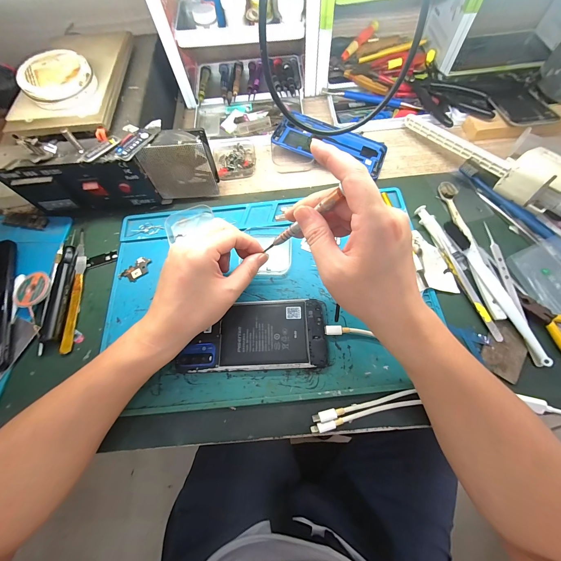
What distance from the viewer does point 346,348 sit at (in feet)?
0.896

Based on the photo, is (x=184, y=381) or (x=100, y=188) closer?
(x=184, y=381)

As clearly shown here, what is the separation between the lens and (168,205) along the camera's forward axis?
0.360 metres

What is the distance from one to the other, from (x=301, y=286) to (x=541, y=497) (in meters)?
0.247

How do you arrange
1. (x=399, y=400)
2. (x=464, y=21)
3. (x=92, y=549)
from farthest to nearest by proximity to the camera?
(x=92, y=549) > (x=464, y=21) > (x=399, y=400)

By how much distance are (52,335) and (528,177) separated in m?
0.564

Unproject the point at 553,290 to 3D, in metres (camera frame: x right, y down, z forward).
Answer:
(0.299, 0.011, 0.281)

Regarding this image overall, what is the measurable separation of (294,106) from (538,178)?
35.6 centimetres

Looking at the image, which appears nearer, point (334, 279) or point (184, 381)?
point (334, 279)

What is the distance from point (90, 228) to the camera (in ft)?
1.172

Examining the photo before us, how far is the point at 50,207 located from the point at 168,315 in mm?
257

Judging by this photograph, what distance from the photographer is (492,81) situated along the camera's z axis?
0.411 m

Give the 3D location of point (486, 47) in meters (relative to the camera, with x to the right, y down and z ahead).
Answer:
(0.375, -0.426, 0.467)

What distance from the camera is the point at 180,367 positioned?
267 millimetres

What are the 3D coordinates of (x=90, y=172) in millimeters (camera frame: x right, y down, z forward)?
(-224, -127, 301)

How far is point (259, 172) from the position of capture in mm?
380

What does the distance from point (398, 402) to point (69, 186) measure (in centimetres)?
44.6

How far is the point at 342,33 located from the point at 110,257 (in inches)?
20.23

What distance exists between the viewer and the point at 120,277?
319 millimetres

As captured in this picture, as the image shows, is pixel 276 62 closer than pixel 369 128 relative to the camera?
No

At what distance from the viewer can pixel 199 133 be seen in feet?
0.970

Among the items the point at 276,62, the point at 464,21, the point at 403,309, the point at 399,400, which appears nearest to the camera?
the point at 403,309

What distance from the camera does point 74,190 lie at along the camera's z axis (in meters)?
0.319
